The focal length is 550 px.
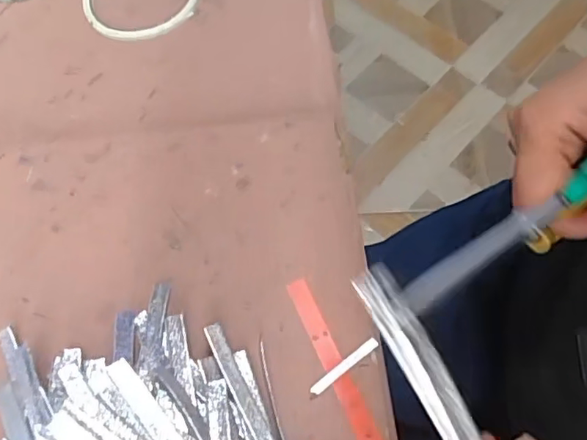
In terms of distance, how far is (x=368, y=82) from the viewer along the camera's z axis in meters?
1.234

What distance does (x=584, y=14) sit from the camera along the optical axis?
1.359 m

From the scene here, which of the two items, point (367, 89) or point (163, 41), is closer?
point (163, 41)

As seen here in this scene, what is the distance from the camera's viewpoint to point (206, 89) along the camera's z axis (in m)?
0.366

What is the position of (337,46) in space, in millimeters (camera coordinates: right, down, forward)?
(105, -414, 1295)

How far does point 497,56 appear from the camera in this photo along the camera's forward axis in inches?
53.20

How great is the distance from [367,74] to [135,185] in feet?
3.309

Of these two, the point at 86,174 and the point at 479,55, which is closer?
the point at 86,174

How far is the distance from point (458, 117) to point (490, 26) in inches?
12.95

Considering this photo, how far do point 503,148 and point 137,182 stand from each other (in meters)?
0.988

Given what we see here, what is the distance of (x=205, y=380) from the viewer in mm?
251

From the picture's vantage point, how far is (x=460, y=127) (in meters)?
1.176

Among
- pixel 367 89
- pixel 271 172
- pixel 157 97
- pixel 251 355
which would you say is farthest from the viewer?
pixel 367 89

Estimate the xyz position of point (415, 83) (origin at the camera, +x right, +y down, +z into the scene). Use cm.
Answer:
(27.3, -30.6, 123.1)

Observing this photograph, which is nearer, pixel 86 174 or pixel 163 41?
pixel 86 174

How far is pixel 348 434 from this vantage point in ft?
0.864

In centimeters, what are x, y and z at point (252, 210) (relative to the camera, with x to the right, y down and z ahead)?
(-2.3, -0.6, 30.8)

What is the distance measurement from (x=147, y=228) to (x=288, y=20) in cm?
19.8

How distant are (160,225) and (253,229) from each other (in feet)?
0.172

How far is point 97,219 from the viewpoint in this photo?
1.004 ft

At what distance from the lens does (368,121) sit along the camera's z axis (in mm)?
1144

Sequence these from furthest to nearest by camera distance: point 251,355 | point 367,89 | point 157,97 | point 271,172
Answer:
point 367,89
point 157,97
point 271,172
point 251,355

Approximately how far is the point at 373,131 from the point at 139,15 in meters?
0.799
